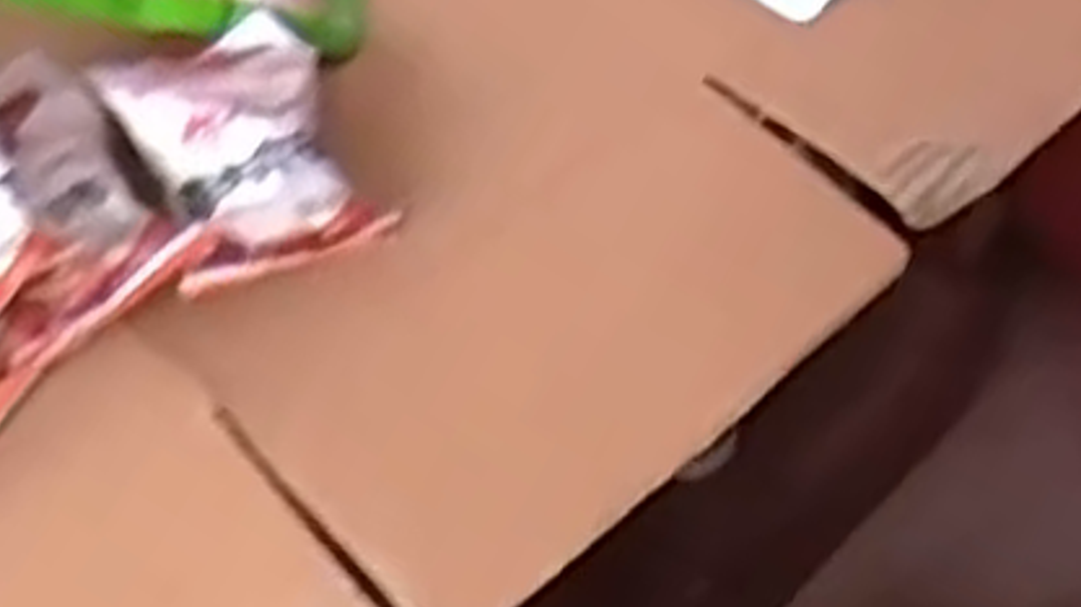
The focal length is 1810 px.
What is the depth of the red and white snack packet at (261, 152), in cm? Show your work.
Opposite edges: (197, 51), (295, 266)
Actual size ~ 8.5 cm
Size in the image = sqrt((295 - 197)**2 + (266 - 51)**2) = 236 px
Distance = focal length * actual size / size in the image = 1810 * 8.5 / 236 = 65.2 cm
